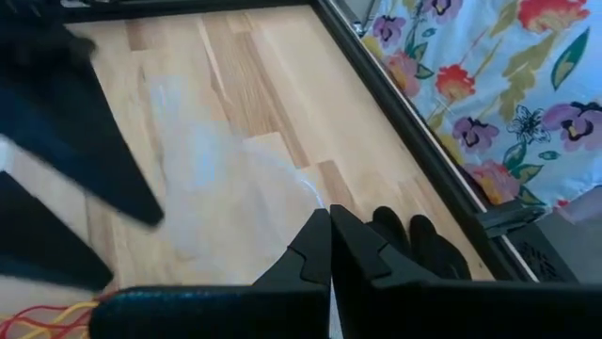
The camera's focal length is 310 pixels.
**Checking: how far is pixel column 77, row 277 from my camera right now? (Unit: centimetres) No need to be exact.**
12 cm or so.

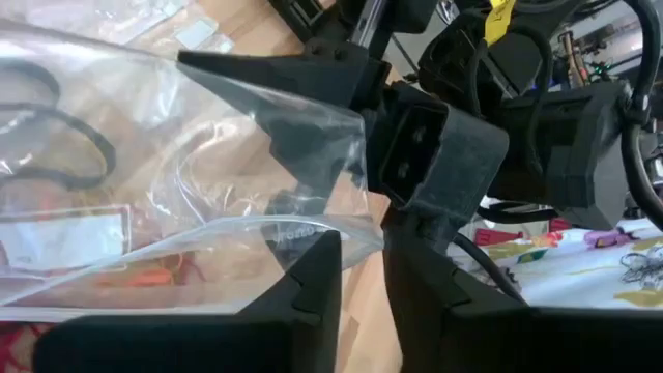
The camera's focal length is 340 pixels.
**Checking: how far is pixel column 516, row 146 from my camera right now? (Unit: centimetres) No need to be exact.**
18 cm or so.

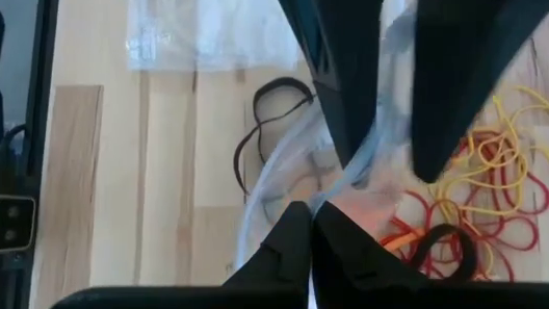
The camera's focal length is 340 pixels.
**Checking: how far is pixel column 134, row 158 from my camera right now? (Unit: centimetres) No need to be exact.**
30 cm or so.

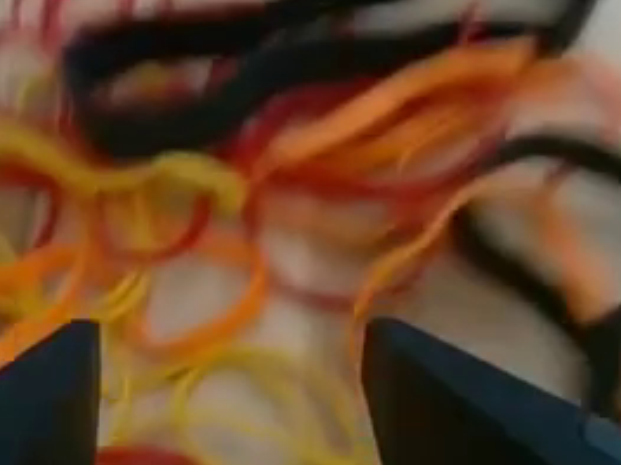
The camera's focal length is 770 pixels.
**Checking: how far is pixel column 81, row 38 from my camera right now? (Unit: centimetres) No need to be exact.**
19 cm or so.

